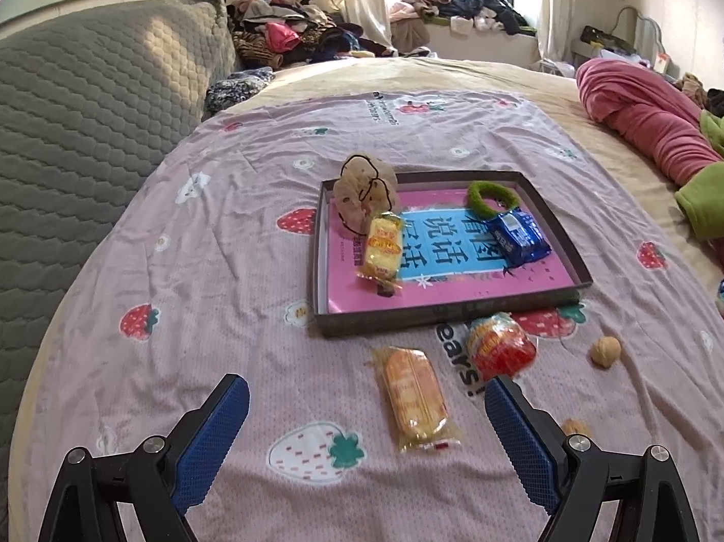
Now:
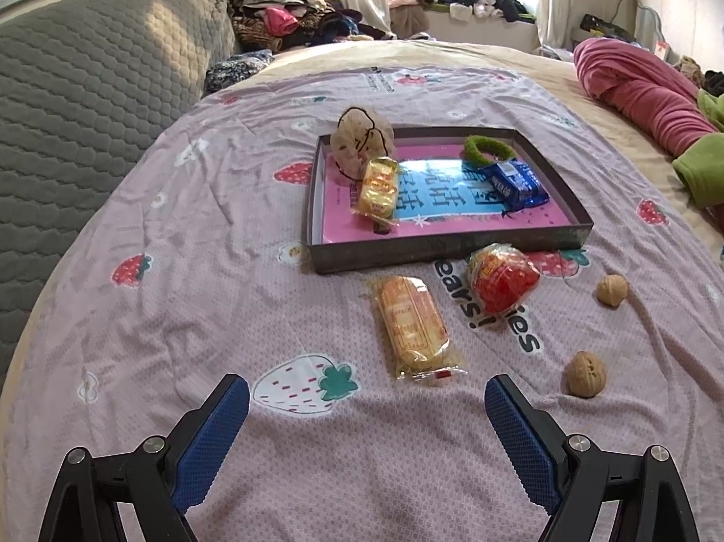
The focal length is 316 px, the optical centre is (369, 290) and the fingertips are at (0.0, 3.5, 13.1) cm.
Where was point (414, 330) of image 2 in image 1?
[416, 407]
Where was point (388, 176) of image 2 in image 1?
[392, 233]
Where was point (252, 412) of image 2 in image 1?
[270, 479]
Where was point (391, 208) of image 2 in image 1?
[395, 270]
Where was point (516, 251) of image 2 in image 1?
[515, 324]
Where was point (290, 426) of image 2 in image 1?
[305, 491]
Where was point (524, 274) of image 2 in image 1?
[521, 353]
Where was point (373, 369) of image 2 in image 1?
[378, 438]
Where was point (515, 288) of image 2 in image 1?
[512, 366]
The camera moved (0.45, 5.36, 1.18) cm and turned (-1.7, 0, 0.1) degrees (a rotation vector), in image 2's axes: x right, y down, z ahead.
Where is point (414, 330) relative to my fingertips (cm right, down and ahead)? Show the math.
Match in image 1: (416, 407)
Lens distortion: too large to triangulate
Depth by eye ≈ 21.7 cm
Right of the camera = (x - centre x) × depth / focal length = (414 - 369) × 21.7 / 316 = 3.1 cm
Down from the camera = (y - centre y) × depth / focal length = (330 - 290) × 21.7 / 316 = 2.7 cm
From the fingertips = (right, down, depth) - fingertips = (3.1, 2.7, 21.7) - (0.0, 3.5, 13.1) = (3.1, -0.8, 8.6) cm
Is that point where the fingertips would close? no
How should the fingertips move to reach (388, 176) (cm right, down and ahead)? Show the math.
Match in image 1: (392, 233)
Lens distortion: too large to triangulate
Depth by eye ≈ 33.5 cm
Right of the camera ≈ 2.1 cm
Down from the camera ≈ -12.7 cm
From the fingertips = (right, down, depth) - fingertips = (2.1, -12.7, 33.5) - (0.0, 3.5, 13.1) = (2.1, -16.2, 20.4) cm
Is that point where the fingertips would close? no
